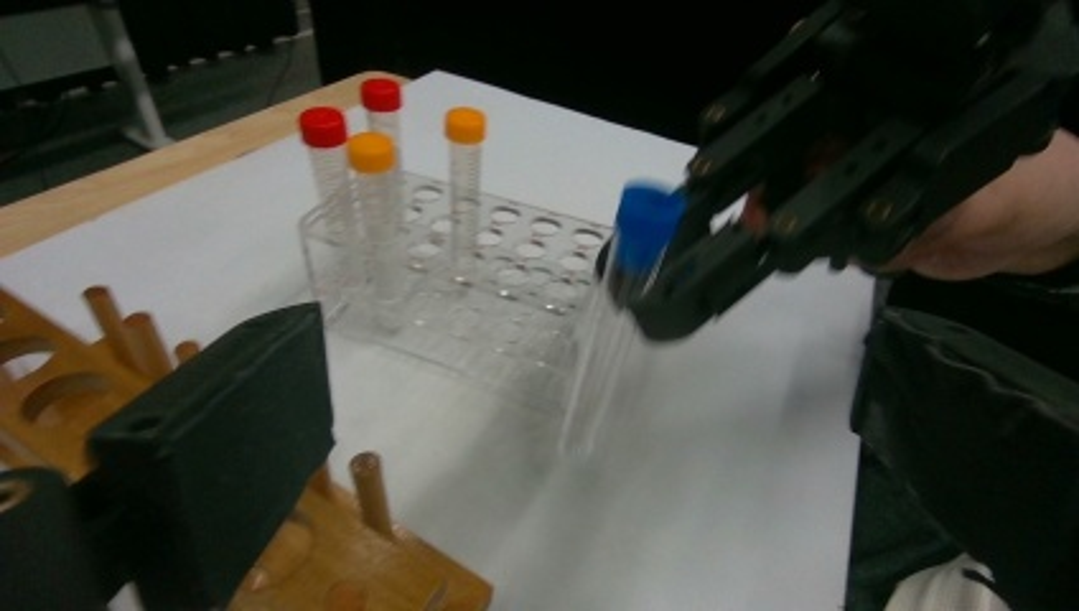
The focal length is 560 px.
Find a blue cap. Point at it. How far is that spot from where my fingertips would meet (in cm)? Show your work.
Where the fingertips would meet: at (586, 343), depth ≈ 11.4 cm
Blue cap: at (652, 204), depth ≈ 14.2 cm
Forward = object depth - fingertip depth = 14.2 - 11.4 = 2.8 cm
Right of the fingertips ≈ 1.9 cm
Down from the fingertips ≈ -3.4 cm
Total distance = √(forward² + right² + down²) = √(2.8² + 1.9² + (-3.4)²) = 4.8 cm
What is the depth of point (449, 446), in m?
0.275
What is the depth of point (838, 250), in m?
0.149
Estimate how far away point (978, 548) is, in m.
0.067
